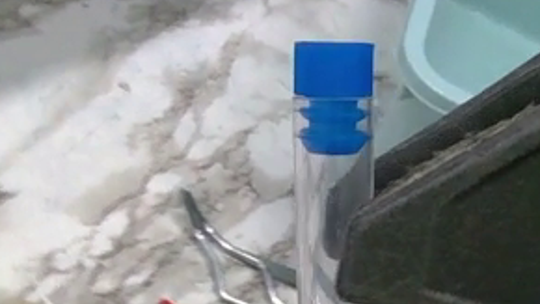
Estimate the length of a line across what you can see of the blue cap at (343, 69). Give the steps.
Physical size ~ 1.2 cm
Endpoints: (293, 69), (373, 69)
Apparent size = 373 - 293 = 80 px
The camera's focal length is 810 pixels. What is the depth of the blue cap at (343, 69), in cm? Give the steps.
Depth = focal length * physical size / apparent size = 810 * 1.2 / 80 = 12.2 cm
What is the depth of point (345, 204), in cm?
12.9
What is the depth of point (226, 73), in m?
0.55
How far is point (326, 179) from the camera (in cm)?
12.8
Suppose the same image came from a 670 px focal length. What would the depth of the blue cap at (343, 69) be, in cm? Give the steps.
Depth = focal length * physical size / apparent size = 670 * 1.2 / 80 = 10.1 cm
